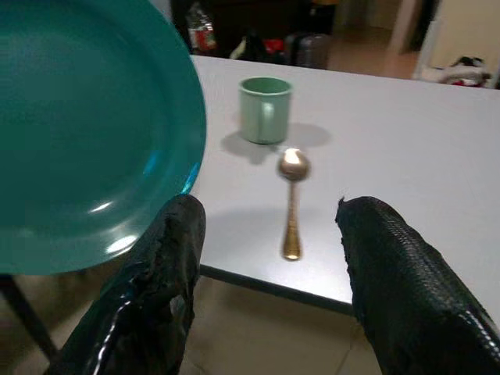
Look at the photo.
Can you tell how far the gold spoon is from the camera in metres? Format: JSON
Answer:
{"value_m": 0.355}
How wide does the green mug measure in metres? Format: JSON
Answer:
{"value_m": 0.073}
